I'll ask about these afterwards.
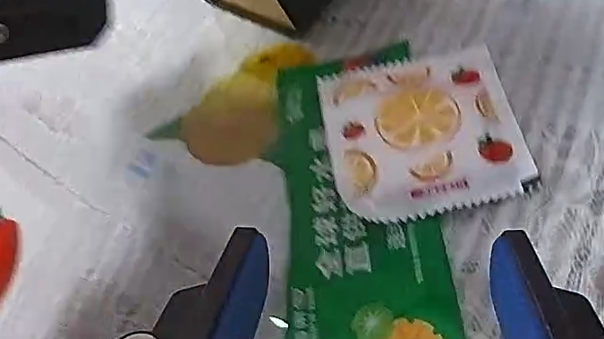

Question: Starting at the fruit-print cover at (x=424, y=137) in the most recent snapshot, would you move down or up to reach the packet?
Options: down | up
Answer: down

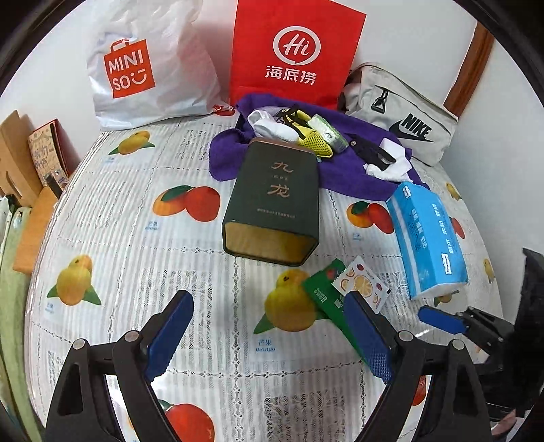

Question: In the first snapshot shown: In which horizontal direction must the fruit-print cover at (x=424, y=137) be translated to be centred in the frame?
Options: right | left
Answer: left

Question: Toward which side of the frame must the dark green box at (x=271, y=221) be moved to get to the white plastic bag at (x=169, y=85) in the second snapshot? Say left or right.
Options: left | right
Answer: left

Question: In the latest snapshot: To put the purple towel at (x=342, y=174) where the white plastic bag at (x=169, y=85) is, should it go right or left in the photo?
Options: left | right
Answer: left

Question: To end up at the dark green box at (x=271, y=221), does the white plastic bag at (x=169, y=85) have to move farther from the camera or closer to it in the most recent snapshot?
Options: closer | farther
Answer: closer

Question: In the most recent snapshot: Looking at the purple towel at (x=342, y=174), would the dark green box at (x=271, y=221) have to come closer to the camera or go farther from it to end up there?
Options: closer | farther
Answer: farther

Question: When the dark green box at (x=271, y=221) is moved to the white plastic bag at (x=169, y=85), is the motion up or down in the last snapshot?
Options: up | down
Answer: up

